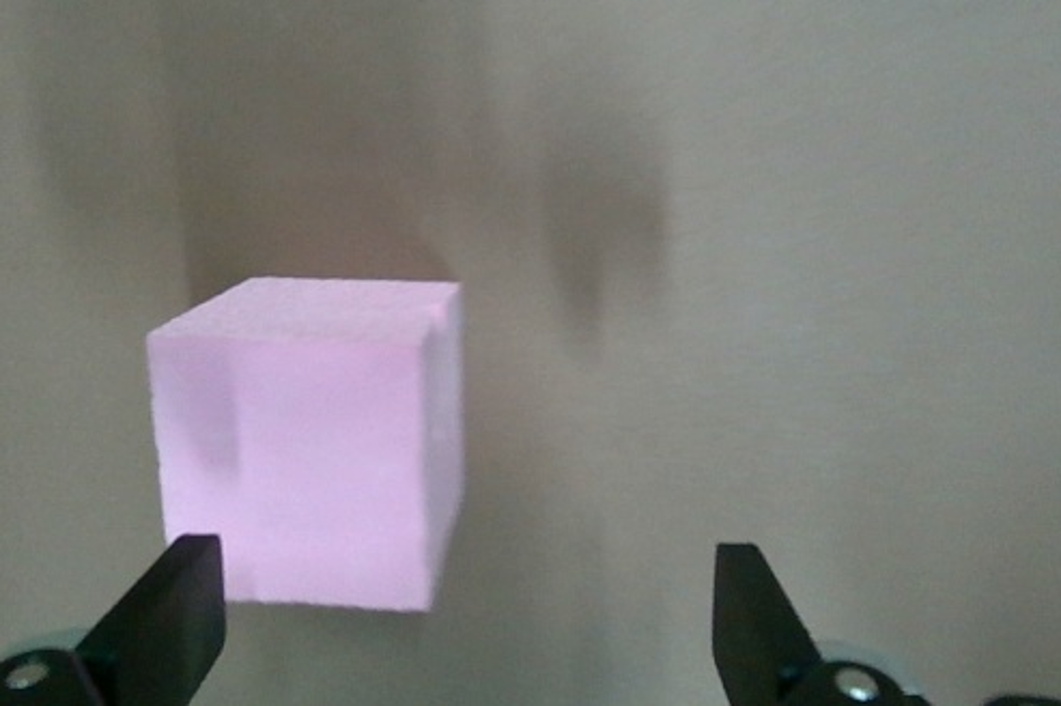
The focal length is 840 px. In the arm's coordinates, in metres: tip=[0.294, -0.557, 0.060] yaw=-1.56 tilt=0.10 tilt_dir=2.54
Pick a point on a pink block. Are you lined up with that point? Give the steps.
Pink block: at (304, 390)
Spot straight below the gripper: (500, 449)
Offset right in the image ≈ -0.033 m
Offset up in the image ≈ 0.038 m
Image right, in the arm's axes = (cos(yaw), sin(yaw)) = (cos(-1.56), sin(-1.56)) = (0.011, -1.000)
Image up, in the arm's axes = (-sin(yaw), cos(yaw)) = (1.000, 0.011)
Move = offset right * image right + offset up * image up = -0.033 * (0.011, -1.000) + 0.038 * (1.000, 0.011) = (0.038, 0.033) m
Target = tip + move = (0.294, -0.557) + (0.038, 0.033) = (0.332, -0.524) m
Length of the move = sqrt(0.038^2 + 0.033^2) = 0.050 m
Lined up (within 0.02 m)? 0.050 >= 0.02, so no
